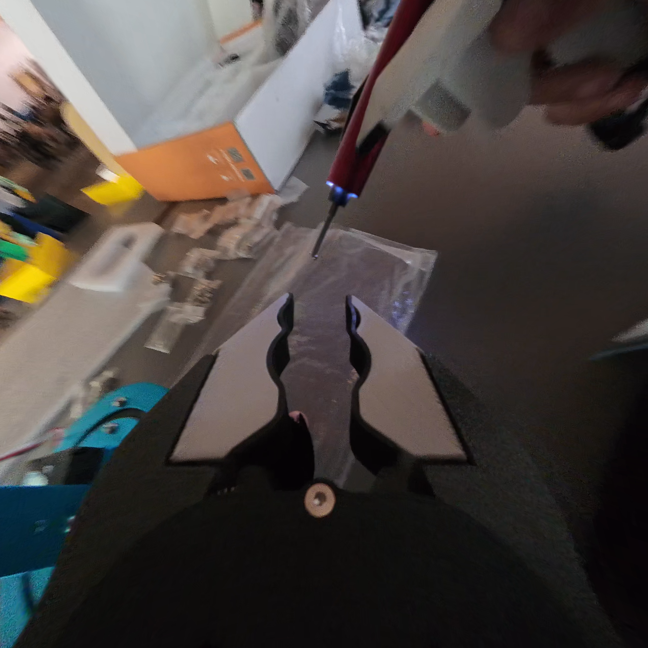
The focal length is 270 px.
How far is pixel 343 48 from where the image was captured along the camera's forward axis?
385 mm

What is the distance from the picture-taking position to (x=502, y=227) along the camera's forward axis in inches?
8.04

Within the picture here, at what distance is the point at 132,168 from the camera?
427mm

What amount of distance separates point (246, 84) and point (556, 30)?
422 mm

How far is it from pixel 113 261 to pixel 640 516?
23.67 inches

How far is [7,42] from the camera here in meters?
4.420

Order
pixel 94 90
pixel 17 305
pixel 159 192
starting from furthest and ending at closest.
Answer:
pixel 17 305
pixel 159 192
pixel 94 90

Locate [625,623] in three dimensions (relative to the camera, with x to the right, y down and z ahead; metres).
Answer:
(0.115, 0.114, 0.103)

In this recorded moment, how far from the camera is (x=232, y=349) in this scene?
95mm

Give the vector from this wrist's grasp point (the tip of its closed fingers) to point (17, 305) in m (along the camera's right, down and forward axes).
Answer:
(-1.425, -0.071, 1.113)

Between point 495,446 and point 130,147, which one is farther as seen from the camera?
point 130,147

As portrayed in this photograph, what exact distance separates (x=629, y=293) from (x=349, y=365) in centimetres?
16.8

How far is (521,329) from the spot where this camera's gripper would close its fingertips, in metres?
0.123

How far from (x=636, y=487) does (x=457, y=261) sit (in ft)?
0.494

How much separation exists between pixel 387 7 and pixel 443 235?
47.1cm

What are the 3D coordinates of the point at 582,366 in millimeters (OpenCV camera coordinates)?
(140, 23, 147)

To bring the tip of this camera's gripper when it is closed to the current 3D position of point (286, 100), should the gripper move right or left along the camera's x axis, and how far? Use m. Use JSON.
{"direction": "left", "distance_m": 0.046}

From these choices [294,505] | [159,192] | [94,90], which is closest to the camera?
[294,505]

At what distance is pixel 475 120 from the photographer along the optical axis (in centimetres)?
27.1

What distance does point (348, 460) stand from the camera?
0.556 ft

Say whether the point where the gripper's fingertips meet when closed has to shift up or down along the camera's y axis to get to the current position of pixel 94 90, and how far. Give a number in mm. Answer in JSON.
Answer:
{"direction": "up", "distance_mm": 255}

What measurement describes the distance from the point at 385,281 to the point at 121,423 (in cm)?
20.0

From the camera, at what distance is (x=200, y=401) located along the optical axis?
7.6cm

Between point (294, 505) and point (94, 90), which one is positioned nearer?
point (294, 505)

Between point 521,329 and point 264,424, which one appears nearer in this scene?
point 264,424

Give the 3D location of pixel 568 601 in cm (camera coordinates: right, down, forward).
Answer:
(3.9, 4.4, 4.3)

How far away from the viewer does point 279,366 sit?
102mm
